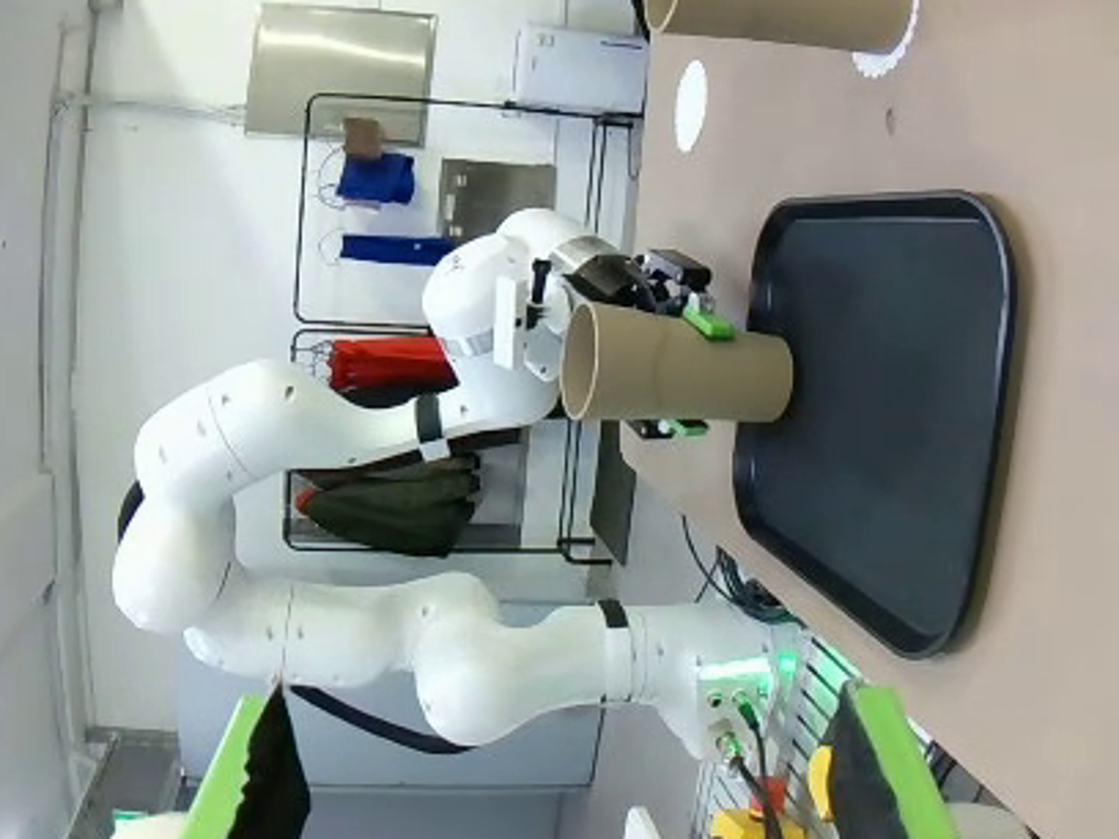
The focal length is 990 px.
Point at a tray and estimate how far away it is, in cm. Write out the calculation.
Location: (865, 489)
Opposite edges: (852, 615), (893, 197)
Size in pixels = √((893 − 852)² + (615 − 197)²) = 420 px
Real size ≈ 26.4 cm
Distance from the camera = focal length × real size / size in pixels = 990 × 26.4 / 420 = 62.2 cm
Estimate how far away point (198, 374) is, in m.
4.244
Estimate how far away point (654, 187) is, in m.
1.113
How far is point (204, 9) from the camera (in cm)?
396.9
